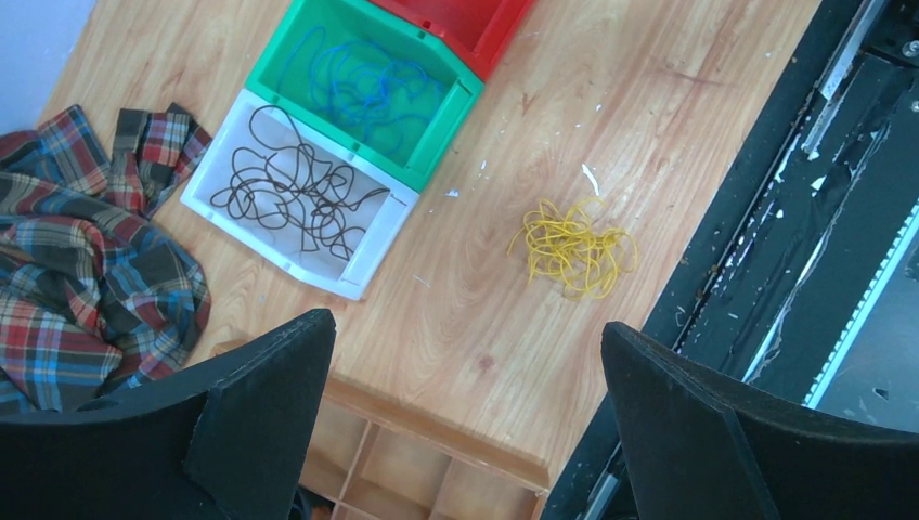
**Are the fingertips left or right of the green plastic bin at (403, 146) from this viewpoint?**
right

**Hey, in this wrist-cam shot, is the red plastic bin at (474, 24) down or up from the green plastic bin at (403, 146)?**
up

